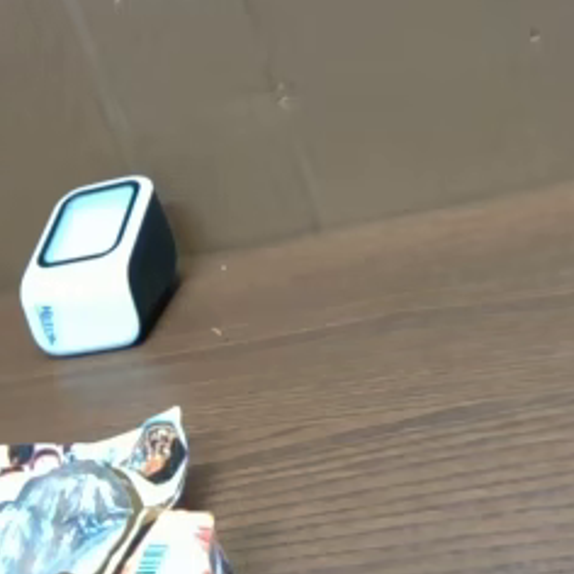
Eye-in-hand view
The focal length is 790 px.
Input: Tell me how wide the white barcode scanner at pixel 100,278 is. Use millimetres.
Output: That'd be about 123 mm.
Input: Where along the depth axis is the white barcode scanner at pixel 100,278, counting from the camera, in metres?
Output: 0.555 m from the camera.
